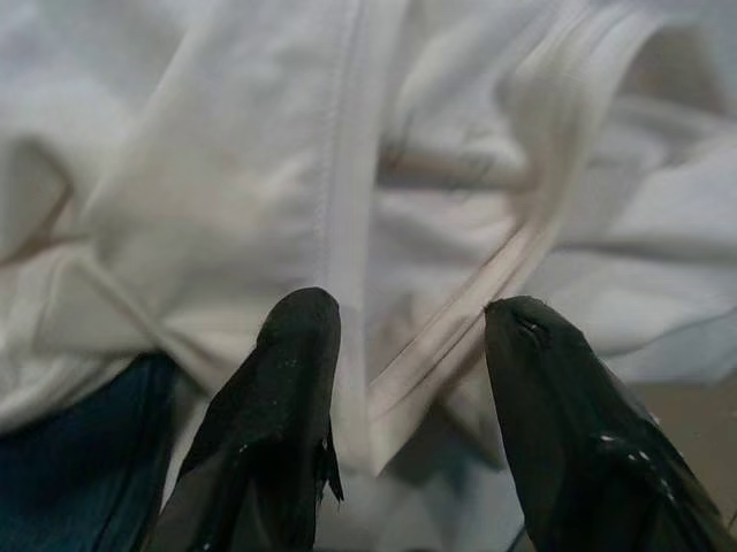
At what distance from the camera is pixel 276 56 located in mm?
99

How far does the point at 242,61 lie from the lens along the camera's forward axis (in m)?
0.099

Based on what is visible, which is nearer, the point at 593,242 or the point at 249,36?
the point at 249,36

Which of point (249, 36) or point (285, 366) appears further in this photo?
point (249, 36)

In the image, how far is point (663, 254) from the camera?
0.437 feet

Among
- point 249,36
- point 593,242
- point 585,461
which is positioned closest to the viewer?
point 585,461

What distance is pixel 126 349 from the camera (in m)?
0.117

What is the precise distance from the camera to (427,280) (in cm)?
12.0

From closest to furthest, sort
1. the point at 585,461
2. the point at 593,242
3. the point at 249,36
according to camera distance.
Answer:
the point at 585,461
the point at 249,36
the point at 593,242

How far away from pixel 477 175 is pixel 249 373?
0.078m

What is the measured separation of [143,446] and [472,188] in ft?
0.372

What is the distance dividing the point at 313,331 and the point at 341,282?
0.095ft

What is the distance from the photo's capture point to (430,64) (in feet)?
0.362

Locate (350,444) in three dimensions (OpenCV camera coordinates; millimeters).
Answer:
(-5, 40, 113)

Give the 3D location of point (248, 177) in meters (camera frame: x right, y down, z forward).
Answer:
(-0.027, -0.022, 0.102)

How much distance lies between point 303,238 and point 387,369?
0.039 meters

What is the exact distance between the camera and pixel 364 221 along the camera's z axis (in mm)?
109

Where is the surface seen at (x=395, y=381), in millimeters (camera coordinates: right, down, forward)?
(6, 26, 116)

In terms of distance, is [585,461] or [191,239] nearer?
[585,461]

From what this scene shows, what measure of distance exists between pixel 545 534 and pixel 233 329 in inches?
2.95

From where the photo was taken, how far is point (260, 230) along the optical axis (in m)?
0.102

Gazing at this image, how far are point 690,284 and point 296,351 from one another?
12.0 cm

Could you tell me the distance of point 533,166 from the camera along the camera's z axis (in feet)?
0.396
